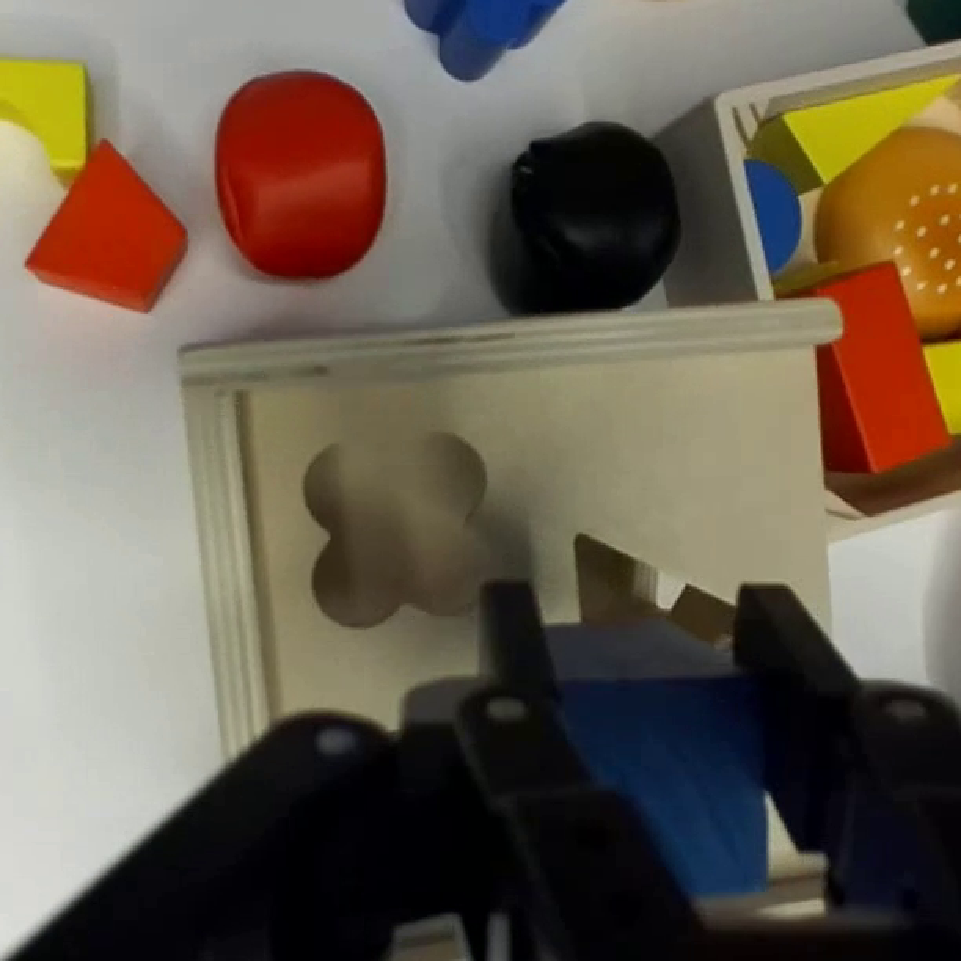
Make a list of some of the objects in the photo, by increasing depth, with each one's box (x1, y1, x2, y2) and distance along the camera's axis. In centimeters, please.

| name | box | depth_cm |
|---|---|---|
| red block | [27, 141, 187, 312] | 31.2 |
| black round object | [491, 122, 681, 314] | 33.0 |
| red block | [810, 264, 950, 473] | 35.4 |

